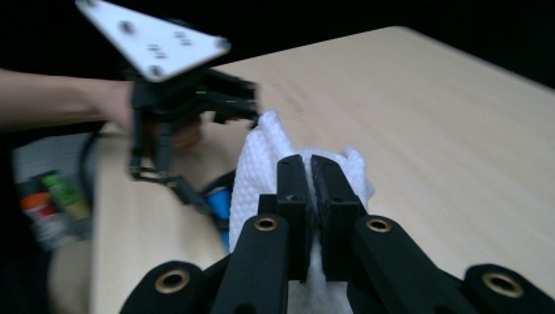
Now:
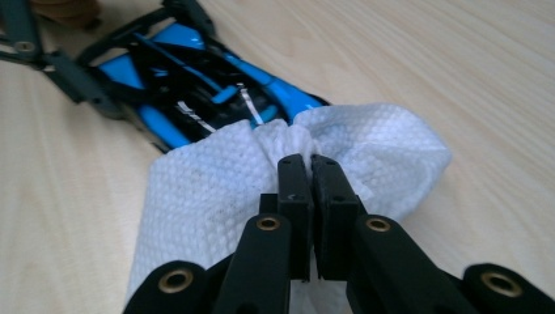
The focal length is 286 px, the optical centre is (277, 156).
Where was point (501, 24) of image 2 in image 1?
[492, 180]
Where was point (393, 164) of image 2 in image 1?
hidden
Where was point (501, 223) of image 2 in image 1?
out of view
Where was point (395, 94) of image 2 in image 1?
[415, 228]
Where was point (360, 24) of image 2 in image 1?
[392, 170]
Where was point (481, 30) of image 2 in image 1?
[477, 184]
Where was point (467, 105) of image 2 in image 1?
[464, 242]
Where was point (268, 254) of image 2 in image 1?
on the gripper
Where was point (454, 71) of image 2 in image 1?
[457, 214]
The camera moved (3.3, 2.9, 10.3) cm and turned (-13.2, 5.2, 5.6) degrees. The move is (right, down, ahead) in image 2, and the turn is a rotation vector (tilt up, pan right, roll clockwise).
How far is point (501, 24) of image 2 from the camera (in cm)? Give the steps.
Match in image 1: (492, 180)
Lens distortion: small
Corrected for the turn = (492, 180) rotated by (13.2, -5.2, -5.6) degrees = (455, 95)
Disparity in y = 95 - 24 = 71 px
Pixels from centre = 95 - 156 = -61 px
Depth = (focal length × move down - pixels from centre × move ahead) / disparity = (286 × 2.9 - (-61) × 10.3) / 71 = (829.4 - (-628.3)) / 71 = 1457.7 / 71 = 20.5 cm
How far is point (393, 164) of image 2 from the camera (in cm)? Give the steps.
Match in image 1: hidden, so can't triangulate
Estimated depth ≈ 9.8 cm
